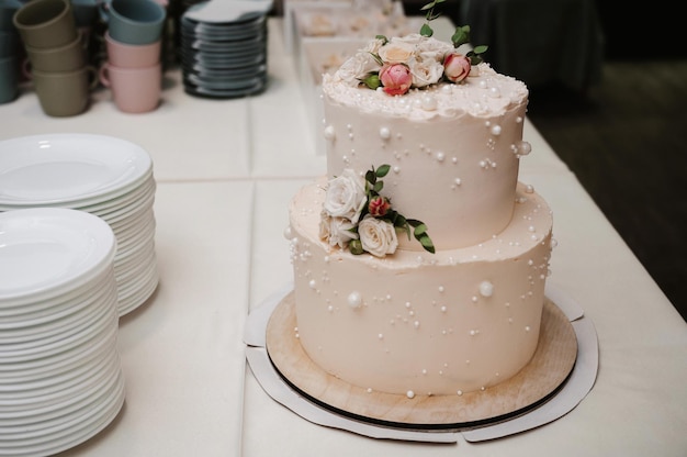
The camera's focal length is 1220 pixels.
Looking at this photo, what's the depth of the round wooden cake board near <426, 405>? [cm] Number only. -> 105.4
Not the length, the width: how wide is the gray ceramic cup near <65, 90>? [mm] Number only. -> 81
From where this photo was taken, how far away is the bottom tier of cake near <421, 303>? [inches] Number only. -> 40.5
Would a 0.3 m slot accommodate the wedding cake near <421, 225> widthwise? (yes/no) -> yes
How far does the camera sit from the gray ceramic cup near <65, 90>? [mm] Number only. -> 1638
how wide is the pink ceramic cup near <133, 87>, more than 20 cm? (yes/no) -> no
